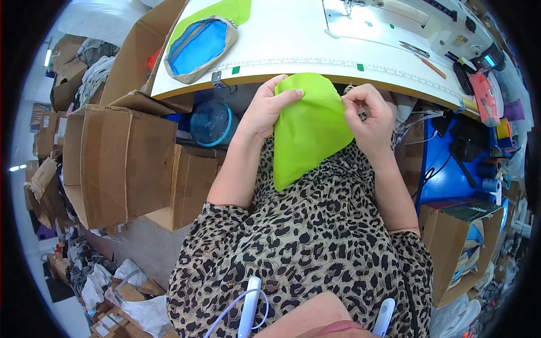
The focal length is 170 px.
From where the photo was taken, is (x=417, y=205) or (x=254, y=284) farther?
(x=417, y=205)

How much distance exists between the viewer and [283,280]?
17.2 centimetres

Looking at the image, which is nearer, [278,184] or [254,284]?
[254,284]

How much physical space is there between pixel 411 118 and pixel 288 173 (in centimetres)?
59.3

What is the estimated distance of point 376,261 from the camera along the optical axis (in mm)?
173

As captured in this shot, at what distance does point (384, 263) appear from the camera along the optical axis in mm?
167

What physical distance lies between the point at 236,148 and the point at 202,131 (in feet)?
2.630

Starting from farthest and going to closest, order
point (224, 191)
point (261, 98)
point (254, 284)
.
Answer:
point (224, 191), point (261, 98), point (254, 284)

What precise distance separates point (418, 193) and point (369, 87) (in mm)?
475

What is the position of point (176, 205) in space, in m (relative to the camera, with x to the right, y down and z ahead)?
(-0.438, 0.160, 0.660)

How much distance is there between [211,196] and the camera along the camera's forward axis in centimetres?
34.0

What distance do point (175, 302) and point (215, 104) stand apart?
923 mm

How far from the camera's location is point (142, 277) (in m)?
1.338

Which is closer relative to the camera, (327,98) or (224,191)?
(327,98)

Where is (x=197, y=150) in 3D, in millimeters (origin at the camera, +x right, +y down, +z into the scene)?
(-353, -86, 724)

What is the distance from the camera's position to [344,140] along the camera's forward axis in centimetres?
30.5

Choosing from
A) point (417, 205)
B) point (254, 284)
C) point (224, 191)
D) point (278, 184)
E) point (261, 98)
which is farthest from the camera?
point (417, 205)

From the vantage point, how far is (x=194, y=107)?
2.964 feet

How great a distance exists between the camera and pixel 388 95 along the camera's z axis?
0.464 m

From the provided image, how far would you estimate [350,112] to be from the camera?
20.6 centimetres

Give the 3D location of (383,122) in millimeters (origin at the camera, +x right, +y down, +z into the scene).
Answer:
(138, -60, 186)

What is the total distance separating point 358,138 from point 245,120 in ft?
0.549

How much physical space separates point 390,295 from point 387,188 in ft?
0.565
